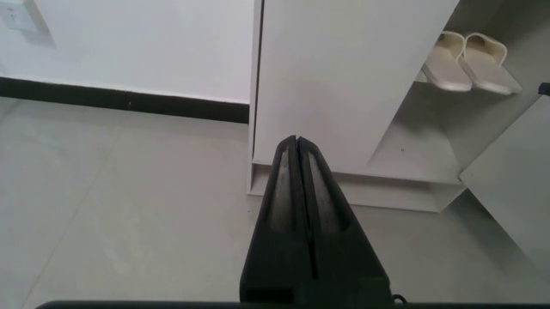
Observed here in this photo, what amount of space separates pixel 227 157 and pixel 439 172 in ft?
1.888

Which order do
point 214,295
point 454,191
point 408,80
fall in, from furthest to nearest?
point 454,191, point 214,295, point 408,80

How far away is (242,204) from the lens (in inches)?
29.53

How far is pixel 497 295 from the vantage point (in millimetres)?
667

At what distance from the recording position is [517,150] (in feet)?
1.786

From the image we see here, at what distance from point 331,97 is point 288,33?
0.474ft

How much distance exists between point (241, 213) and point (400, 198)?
461mm

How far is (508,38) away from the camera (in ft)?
1.927

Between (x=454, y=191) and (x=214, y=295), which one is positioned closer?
(x=214, y=295)

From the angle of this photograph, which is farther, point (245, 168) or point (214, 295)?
point (245, 168)

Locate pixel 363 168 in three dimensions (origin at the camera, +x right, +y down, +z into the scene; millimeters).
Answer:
(217, 26, 659)

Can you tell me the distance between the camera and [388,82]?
47.9 cm

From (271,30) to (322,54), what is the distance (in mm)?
90

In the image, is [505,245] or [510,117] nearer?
[510,117]

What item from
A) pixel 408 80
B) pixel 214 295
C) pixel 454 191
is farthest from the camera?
pixel 454 191

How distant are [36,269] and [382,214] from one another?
856mm

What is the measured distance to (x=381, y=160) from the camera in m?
0.702

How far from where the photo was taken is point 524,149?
1.745 ft

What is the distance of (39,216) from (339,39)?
791 mm

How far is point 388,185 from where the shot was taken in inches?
31.92

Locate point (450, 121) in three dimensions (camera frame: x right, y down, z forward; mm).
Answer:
(488, -99, 746)

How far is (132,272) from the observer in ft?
2.042

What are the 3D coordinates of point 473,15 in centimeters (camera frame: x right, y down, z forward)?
(47.2, -33.1, 63.5)
